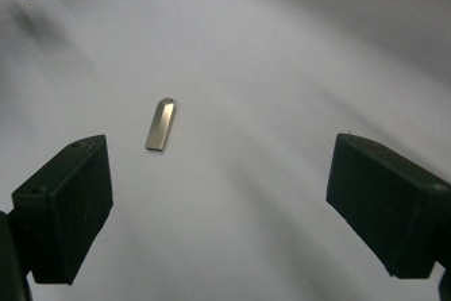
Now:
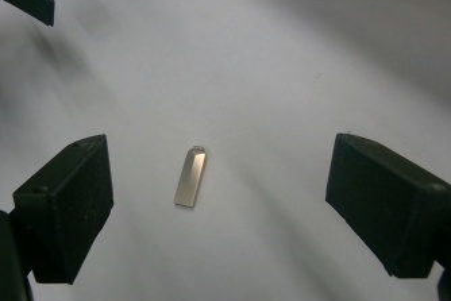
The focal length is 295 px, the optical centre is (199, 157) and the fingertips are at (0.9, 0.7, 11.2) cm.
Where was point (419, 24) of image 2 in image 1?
out of view
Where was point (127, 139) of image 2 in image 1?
[104, 98]
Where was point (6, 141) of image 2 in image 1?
out of view
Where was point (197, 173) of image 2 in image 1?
[166, 120]
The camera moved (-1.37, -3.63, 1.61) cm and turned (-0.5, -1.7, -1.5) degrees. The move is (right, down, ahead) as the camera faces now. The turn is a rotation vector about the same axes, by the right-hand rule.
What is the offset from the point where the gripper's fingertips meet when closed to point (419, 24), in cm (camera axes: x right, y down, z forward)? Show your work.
In image 1: out of view, so can't triangulate
Estimated depth ~ 18.2 cm
Right of the camera ~ 13.7 cm
Down from the camera ~ -8.3 cm
From the fingertips = (right, down, depth) - fingertips = (13.7, -8.3, 18.2) - (0.9, 0.7, 11.2) = (12.8, -9.0, 7.0) cm
Would closing now pinch that exact spot? no
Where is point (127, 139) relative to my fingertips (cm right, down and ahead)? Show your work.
In image 1: (104, 98)
Lens distortion: small
Without the rotation = (104, 98) rotated by (0.5, 1.7, 1.5) degrees = (115, 94)
Parallax in y = 94 - 139 = -45 px
Pixels from centre = 94 - 157 = -63 px
Depth = (focal length * move down - pixels from centre * move ahead) / parallax = (295 * (-3.63) - (-63) * 1.61) / (-45) = (-1070.85 - (-101.43)) / (-45) = -969.42 / (-45) = 21.5 cm
Right of the camera = (x - centre x) * depth / focal length = (127 - 199) * 21.5 / 295 = -5.2 cm
Down from the camera = (y - centre y) * depth / focal length = (139 - 157) * 21.5 / 295 = -1.3 cm
From the fingertips = (right, down, depth) - fingertips = (-5.2, -1.3, 21.5) - (0.9, 0.7, 11.2) = (-6.1, -2.0, 10.3) cm
Would closing now pinch that exact spot? no
